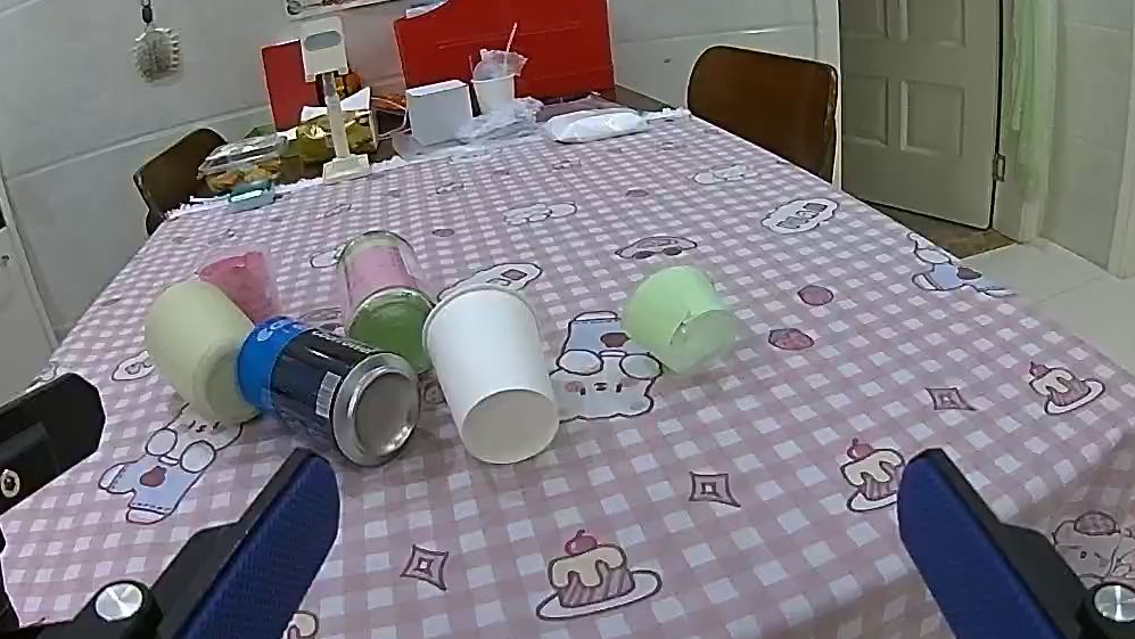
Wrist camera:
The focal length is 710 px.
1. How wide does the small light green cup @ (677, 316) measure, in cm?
I'd put it at 5.4 centimeters.
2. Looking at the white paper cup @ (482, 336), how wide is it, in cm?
The white paper cup @ (482, 336): about 5.9 centimeters.
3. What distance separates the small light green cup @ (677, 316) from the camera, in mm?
Roughly 407 millimeters from the viewpoint.
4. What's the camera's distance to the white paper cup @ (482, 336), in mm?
377 millimeters from the camera.
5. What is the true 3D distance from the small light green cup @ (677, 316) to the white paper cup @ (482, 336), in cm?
That's roughly 11.3 centimeters.
